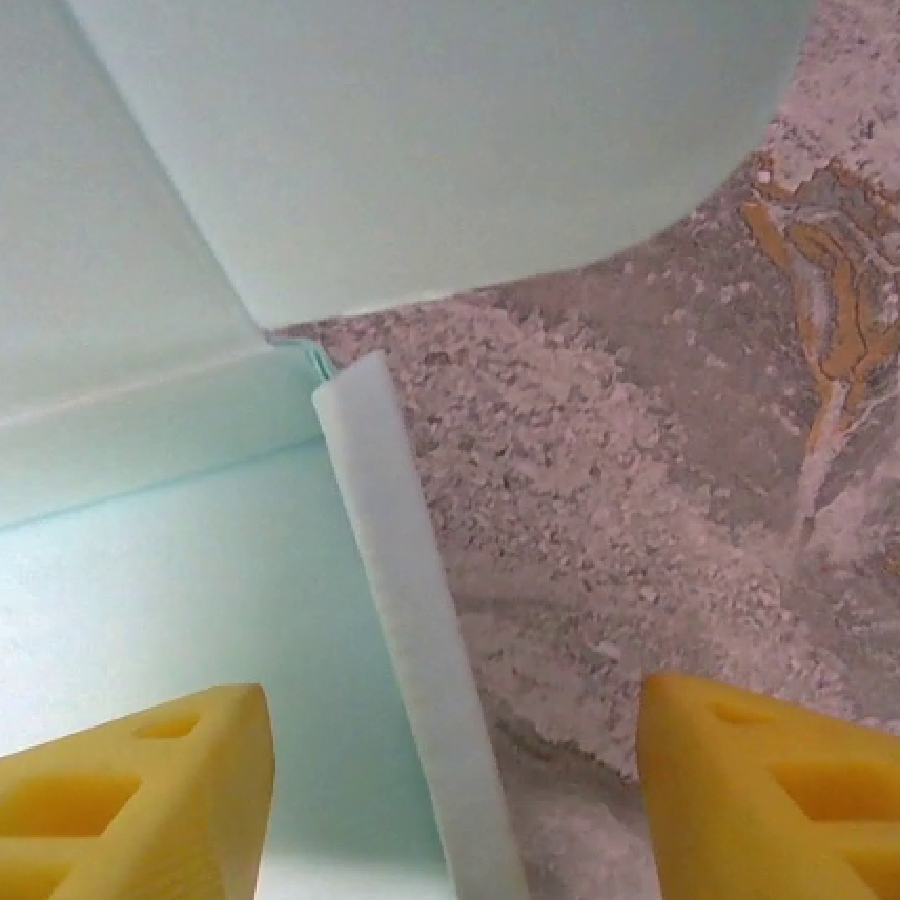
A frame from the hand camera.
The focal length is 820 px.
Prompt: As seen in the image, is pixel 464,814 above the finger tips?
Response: No.

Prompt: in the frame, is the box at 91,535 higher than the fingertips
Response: Yes.

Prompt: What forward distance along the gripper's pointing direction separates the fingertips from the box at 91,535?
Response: 2.3 cm from the fingertips.

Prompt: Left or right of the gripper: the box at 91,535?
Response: My answer: left.

